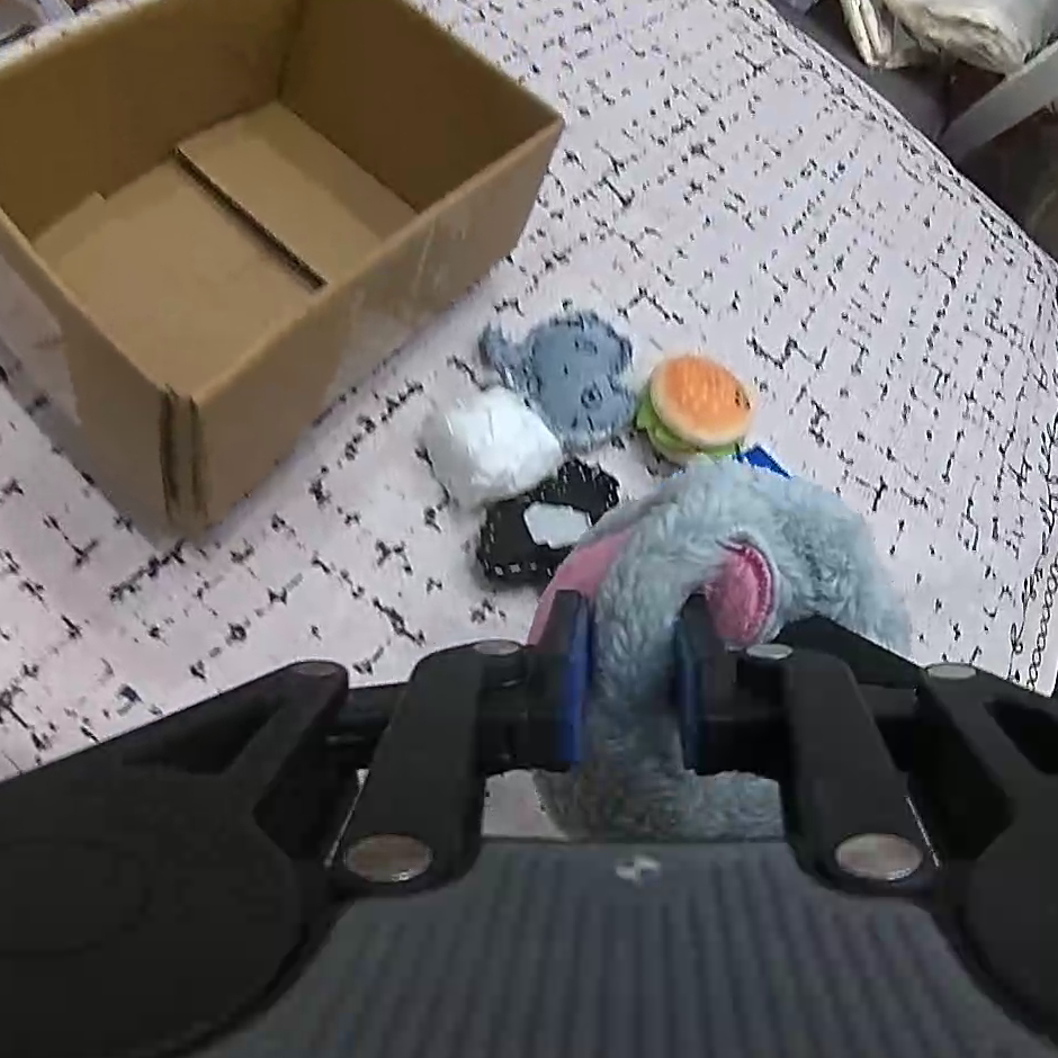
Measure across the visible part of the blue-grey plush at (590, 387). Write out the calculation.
Real size ≈ 6.0 cm
Endpoints: (534, 327), (627, 427)
Apparent size = sqrt((627 - 534)^2 + (427 - 327)^2) = 137 px
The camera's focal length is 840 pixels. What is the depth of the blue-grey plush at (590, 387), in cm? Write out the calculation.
Depth = focal length * real size / apparent size = 840 * 6.0 / 137 = 36.8 cm
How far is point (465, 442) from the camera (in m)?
0.306
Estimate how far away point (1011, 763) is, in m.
0.069
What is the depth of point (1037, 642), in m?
0.435
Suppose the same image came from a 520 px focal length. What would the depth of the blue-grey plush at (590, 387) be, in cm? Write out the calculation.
Depth = focal length * real size / apparent size = 520 * 6.0 / 137 = 22.8 cm
